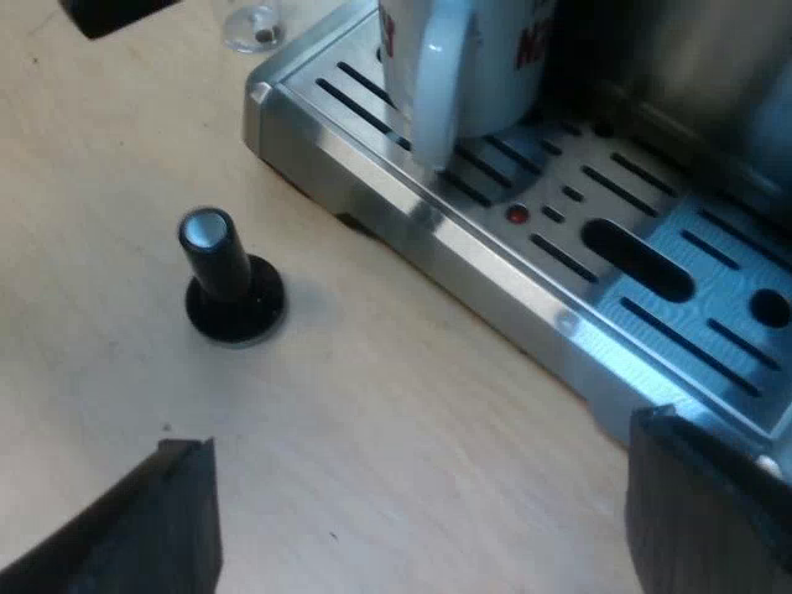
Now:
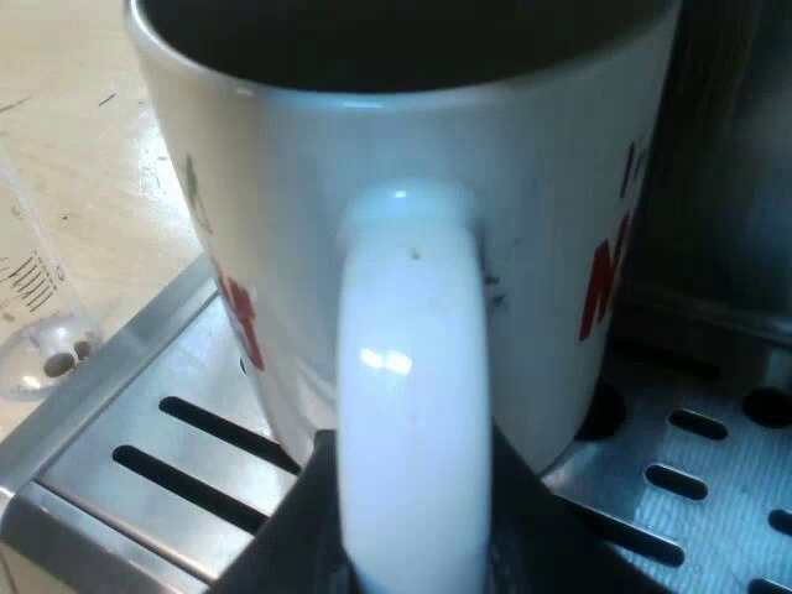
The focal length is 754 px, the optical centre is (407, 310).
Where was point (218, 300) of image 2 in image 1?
[369, 20]
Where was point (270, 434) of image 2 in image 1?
[387, 90]
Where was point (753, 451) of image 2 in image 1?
[588, 143]
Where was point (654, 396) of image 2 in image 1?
[558, 114]
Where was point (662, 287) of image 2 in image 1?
[583, 67]
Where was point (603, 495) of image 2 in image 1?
[520, 145]
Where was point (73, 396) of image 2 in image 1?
[295, 51]
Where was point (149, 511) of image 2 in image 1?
[332, 108]
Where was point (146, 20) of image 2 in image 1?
out of view
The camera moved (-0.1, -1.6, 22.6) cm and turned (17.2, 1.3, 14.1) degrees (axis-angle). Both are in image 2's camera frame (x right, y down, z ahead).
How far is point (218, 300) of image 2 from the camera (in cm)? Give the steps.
Same point in image 1: (369, 20)
Lens distortion: small
With the camera's turn undone = (369, 20) rotated by (-17.2, -1.3, -14.1) degrees = (316, 276)
Shift in x = 316 − 218 = 98 px
Pixels from centre = 316 − 407 = -91 px
Depth = (focal length × move right − pixels from centre × move ahead) ÷ shift = (754 × (-0.1) − (-91) × 22.6) ÷ 98 = (-75.4 − (-2056.6)) ÷ 98 = 1981.2 ÷ 98 = 20.2 cm
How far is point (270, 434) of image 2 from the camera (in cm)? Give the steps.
Same point in image 1: (387, 90)
Lens distortion: small
With the camera's turn undone = (387, 90) rotated by (-17.2, -1.3, -14.1) degrees = (347, 333)
Shift in y = 333 − 434 = -101 px
Pixels from centre = 333 − 310 = 23 px
Depth = (focal length × move down − pixels from centre × move ahead) ÷ shift = (754 × (-1.6) − 23 × 22.6) ÷ (-101) = (-1206.4 − 519.8) ÷ (-101) = -1726.2 ÷ (-101) = 17.1 cm
